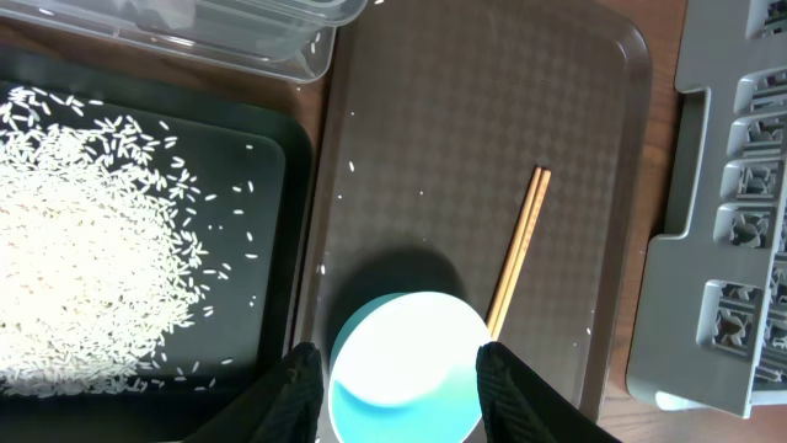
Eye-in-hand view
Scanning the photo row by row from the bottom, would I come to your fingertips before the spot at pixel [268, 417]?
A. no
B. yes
A. no
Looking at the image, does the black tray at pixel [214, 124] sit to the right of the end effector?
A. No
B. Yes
A. No
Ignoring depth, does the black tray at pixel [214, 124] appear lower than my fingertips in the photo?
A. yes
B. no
B. no
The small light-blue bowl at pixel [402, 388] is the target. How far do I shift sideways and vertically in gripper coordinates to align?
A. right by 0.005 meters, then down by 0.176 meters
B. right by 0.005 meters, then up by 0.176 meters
A. right by 0.005 meters, then down by 0.176 meters
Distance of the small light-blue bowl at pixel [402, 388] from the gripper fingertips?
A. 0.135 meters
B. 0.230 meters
B. 0.230 meters
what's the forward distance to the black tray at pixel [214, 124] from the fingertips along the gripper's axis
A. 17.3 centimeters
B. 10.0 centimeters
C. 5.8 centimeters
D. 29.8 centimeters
A. 17.3 centimeters
